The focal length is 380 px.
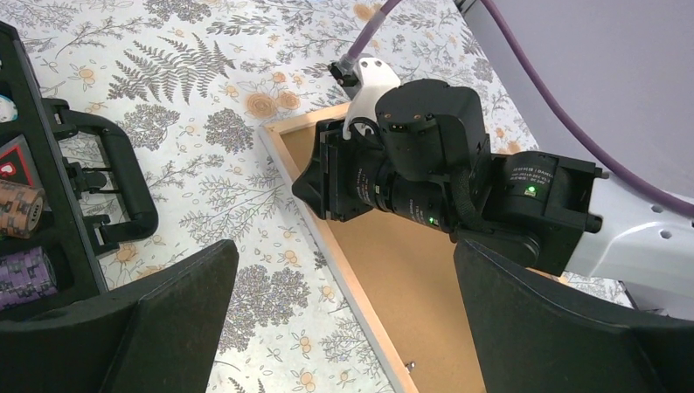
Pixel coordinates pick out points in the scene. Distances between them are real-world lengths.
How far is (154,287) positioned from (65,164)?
31.1 cm

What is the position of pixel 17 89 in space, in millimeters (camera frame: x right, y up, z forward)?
(-293, 95, 336)

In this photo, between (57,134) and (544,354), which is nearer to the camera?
(544,354)

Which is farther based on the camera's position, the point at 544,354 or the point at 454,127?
the point at 454,127

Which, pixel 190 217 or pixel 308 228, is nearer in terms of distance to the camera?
pixel 190 217

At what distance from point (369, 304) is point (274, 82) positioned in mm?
319

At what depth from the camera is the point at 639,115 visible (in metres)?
0.628

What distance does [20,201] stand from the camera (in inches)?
10.92

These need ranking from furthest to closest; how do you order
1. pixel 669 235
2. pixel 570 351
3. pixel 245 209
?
pixel 245 209
pixel 669 235
pixel 570 351

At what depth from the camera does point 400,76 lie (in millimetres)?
628

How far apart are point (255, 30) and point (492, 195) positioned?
0.427 metres

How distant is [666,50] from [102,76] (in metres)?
0.798

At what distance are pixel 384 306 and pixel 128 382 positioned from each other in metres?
0.397

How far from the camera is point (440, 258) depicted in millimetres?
510

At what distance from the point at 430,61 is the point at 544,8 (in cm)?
25.3

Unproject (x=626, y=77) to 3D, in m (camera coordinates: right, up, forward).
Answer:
(0.478, 0.204, 0.627)

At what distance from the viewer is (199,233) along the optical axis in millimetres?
403

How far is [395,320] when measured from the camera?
1.484ft

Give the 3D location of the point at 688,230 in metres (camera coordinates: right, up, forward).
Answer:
(0.204, -0.021, 0.219)

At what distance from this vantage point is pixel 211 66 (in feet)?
1.595

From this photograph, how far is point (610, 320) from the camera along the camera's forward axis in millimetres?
64

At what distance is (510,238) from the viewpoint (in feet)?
0.814

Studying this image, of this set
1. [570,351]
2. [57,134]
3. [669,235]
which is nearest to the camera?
[570,351]
